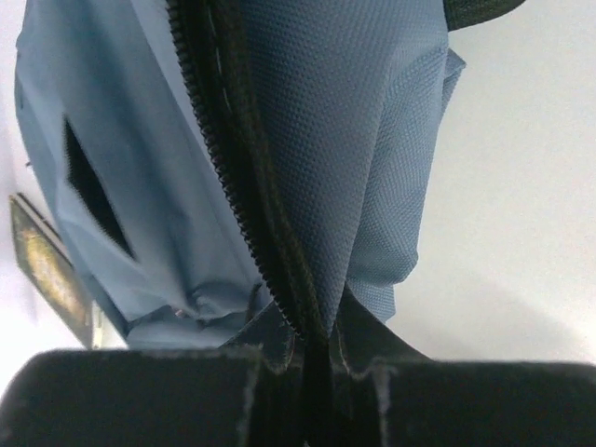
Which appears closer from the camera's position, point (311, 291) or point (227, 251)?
point (311, 291)

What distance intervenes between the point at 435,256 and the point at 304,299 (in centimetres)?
15.9

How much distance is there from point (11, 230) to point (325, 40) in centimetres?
70.4

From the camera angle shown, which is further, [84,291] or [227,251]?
[84,291]

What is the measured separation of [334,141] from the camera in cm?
9.6

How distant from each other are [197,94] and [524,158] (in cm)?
16.5

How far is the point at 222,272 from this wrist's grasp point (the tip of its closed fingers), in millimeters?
129

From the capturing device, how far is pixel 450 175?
209 millimetres

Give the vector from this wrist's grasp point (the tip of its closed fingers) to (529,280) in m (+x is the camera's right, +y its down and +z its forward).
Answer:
(0.112, 0.013, 0.051)

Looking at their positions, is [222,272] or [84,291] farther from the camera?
[84,291]

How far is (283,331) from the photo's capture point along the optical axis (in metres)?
0.085

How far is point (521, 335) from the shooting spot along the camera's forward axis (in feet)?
0.696

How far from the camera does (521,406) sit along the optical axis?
0.098 ft

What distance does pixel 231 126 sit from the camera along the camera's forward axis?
0.273 feet

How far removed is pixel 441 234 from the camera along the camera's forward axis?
0.222 metres

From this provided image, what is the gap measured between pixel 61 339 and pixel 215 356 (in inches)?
31.55

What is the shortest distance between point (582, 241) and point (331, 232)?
0.150 m

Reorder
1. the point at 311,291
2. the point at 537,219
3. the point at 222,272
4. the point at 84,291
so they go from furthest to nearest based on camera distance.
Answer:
the point at 84,291, the point at 222,272, the point at 537,219, the point at 311,291

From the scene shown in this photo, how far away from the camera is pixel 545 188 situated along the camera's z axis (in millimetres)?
183

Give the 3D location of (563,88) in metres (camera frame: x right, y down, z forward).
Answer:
(0.115, -0.058, 0.166)

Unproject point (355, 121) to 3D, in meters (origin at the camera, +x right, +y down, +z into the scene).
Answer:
(0.014, -0.025, 0.097)

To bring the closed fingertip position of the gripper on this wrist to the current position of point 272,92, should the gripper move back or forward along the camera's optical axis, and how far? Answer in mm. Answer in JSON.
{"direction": "back", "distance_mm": 57}

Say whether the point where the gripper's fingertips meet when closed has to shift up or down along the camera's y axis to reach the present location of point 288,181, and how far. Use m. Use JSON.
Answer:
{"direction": "up", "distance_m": 0.027}

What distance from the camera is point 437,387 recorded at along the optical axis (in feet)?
0.102

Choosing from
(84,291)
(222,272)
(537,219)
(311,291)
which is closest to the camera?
(311,291)

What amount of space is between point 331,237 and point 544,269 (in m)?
0.152

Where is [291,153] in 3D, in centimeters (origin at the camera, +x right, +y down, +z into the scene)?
(-0.2, -1.6, 9.5)
